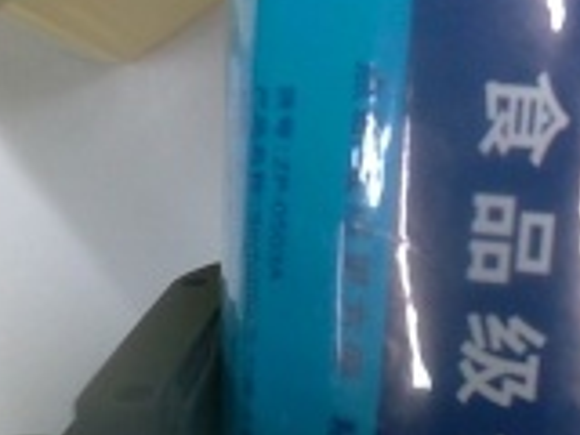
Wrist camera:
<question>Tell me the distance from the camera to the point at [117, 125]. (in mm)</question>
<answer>~327 mm</answer>
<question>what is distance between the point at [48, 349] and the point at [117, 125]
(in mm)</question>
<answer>~93 mm</answer>
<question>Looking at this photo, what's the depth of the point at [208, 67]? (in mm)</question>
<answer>~322 mm</answer>
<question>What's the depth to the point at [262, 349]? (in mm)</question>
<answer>~73 mm</answer>
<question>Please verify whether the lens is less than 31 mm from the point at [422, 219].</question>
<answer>no</answer>
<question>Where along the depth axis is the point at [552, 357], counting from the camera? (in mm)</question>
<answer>~62 mm</answer>
